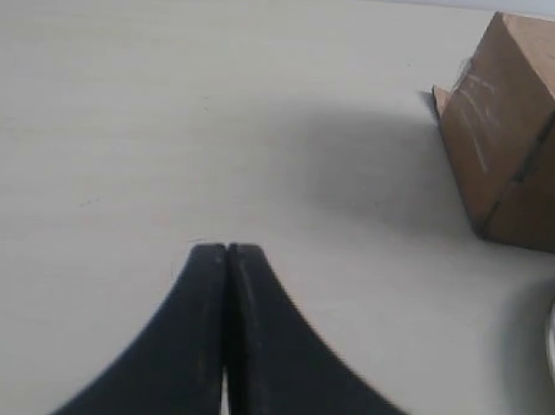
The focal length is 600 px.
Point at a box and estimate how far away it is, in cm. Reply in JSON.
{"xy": [531, 111], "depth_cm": 36.0}
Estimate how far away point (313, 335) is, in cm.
8.4
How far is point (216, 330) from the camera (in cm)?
8.6
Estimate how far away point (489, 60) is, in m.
0.433
